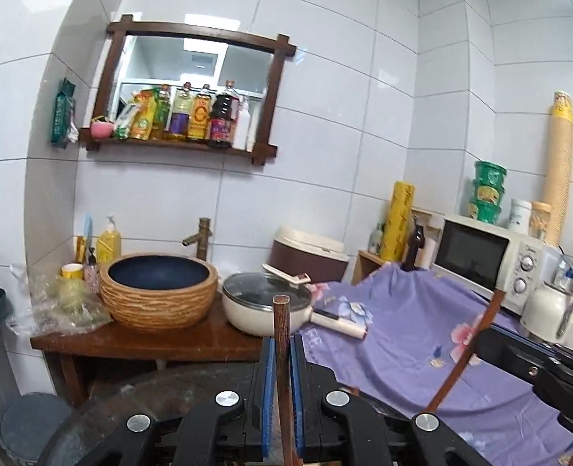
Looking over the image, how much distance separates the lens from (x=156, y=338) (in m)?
0.703

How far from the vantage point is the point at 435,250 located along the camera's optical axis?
1056 mm

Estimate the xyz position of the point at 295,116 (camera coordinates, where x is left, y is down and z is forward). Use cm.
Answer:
(-4.0, -49.3, 114.4)

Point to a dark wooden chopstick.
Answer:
(285, 376)

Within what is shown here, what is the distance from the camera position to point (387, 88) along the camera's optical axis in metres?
1.257

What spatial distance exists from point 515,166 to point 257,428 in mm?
1458

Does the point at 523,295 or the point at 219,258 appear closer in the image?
the point at 523,295

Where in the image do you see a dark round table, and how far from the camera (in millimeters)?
[172,390], 529 millimeters

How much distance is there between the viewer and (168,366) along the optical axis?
0.670 metres

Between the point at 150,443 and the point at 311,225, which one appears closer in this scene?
the point at 150,443

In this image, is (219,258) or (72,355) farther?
(219,258)

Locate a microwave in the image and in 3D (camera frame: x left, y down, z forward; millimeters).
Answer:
(486, 258), at (-690, 66, 816)

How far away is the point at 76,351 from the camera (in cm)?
58.2

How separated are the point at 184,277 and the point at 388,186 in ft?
3.394

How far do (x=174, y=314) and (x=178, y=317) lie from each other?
0.020 m

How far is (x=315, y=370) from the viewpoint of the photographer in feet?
0.299

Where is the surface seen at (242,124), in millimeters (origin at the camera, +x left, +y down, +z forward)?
(159, -402, 999)

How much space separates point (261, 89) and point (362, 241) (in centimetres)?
84.1

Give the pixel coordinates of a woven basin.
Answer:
[158, 289]

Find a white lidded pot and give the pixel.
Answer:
[268,303]

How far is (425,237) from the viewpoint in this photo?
1.090 meters

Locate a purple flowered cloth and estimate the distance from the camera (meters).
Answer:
[449,352], 0.742 meters

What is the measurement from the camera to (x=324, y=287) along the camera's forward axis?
3.289ft
